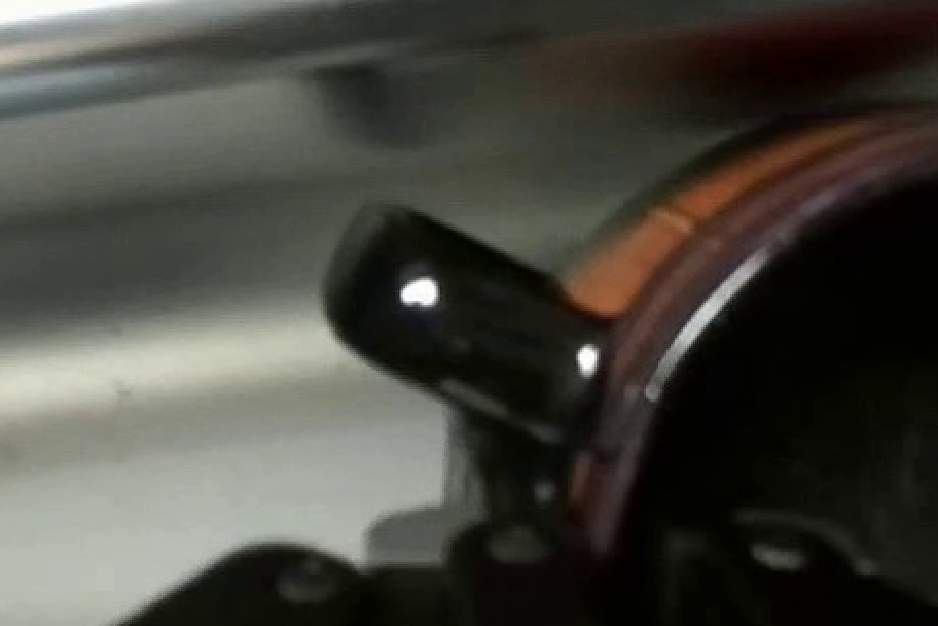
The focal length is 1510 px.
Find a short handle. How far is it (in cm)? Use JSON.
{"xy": [463, 316], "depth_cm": 14.8}
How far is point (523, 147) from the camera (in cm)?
24.2
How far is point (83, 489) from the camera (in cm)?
27.8
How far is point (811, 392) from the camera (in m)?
0.187
